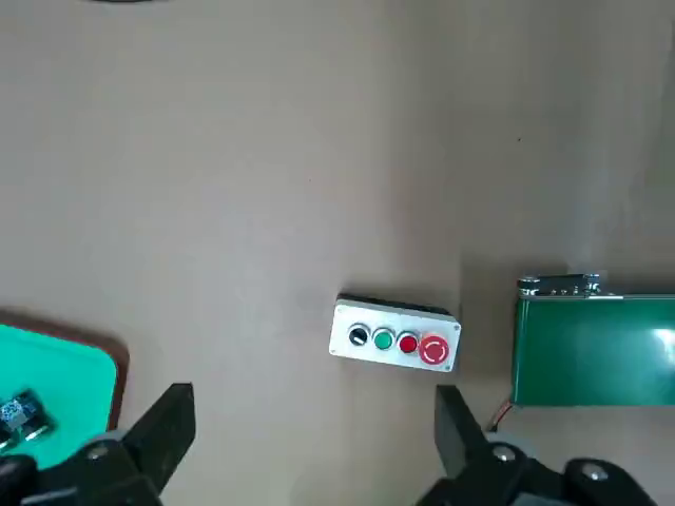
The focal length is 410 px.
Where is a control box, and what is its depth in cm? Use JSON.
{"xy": [373, 329], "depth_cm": 54.6}
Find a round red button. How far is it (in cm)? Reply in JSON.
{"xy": [435, 350], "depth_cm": 52.9}
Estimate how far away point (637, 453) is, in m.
0.640
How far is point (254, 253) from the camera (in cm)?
60.1
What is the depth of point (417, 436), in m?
0.642
